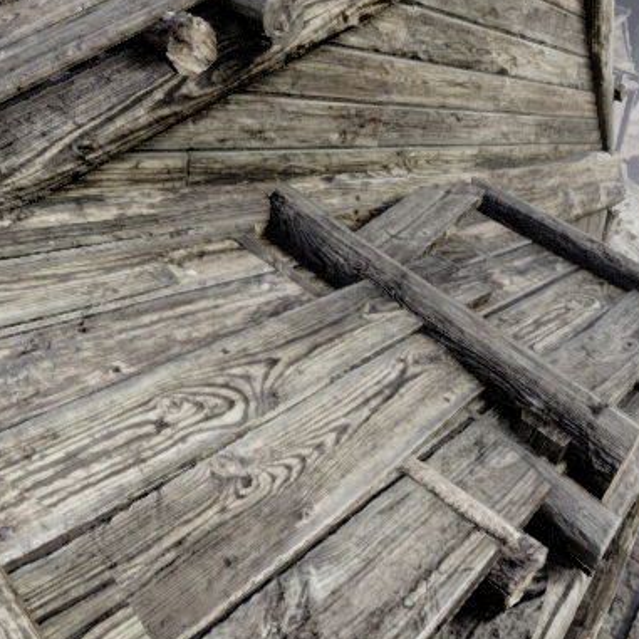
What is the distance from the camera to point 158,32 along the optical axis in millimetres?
2335

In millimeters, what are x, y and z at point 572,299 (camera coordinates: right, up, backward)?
(1746, 138, -3535)

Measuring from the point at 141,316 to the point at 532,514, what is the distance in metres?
1.72

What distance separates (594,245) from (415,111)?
1.78m

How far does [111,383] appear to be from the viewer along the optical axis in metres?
1.96

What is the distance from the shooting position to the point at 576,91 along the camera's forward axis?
18.2 feet

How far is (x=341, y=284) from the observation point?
112 inches

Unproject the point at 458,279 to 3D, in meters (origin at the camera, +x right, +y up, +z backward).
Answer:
(0.80, 0.23, -2.99)

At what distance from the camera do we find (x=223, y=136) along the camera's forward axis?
9.41ft

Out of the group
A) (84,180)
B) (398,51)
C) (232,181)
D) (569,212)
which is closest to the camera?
(84,180)

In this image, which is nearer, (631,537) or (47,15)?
(47,15)

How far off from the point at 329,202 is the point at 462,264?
38.5 inches

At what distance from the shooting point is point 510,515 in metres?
1.90

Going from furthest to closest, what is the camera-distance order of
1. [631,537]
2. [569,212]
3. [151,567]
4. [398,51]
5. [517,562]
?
[569,212] → [631,537] → [398,51] → [517,562] → [151,567]

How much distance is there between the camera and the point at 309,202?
314cm

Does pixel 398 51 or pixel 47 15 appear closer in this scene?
pixel 47 15

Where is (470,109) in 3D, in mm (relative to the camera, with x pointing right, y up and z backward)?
(1264, 1741, -4332)

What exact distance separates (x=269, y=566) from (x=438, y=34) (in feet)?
11.4

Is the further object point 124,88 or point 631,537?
point 631,537

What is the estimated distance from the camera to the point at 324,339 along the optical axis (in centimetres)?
233

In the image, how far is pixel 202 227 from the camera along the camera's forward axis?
283cm

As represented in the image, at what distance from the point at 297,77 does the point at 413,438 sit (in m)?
2.09

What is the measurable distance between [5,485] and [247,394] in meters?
0.76
